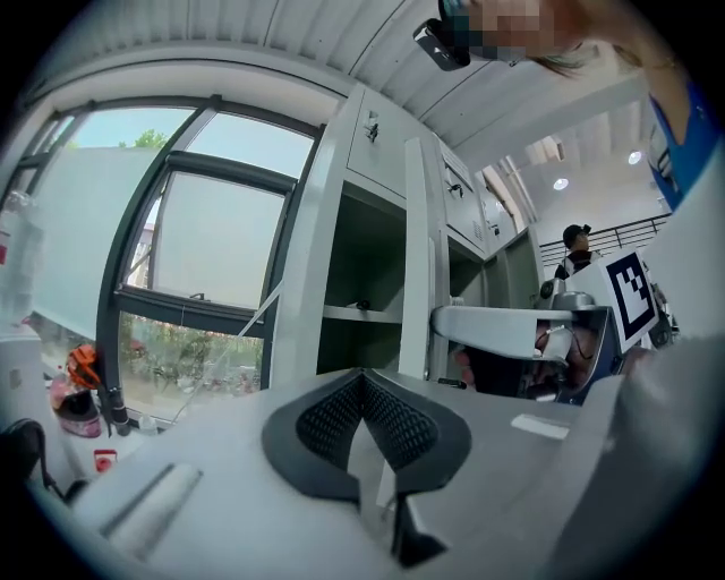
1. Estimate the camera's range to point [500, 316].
About 9.5 cm.
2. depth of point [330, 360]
About 63.9 cm.
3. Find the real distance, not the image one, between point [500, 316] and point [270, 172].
About 123.7 cm.
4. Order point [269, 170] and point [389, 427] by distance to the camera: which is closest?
Point [389, 427].
